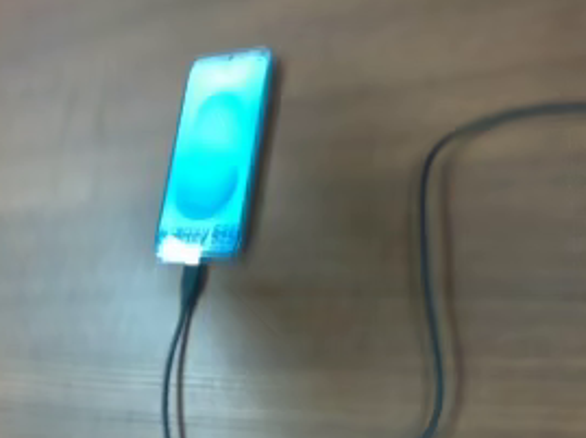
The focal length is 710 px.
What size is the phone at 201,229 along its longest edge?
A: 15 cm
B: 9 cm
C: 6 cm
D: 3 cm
A
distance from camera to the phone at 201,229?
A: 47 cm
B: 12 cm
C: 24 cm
A
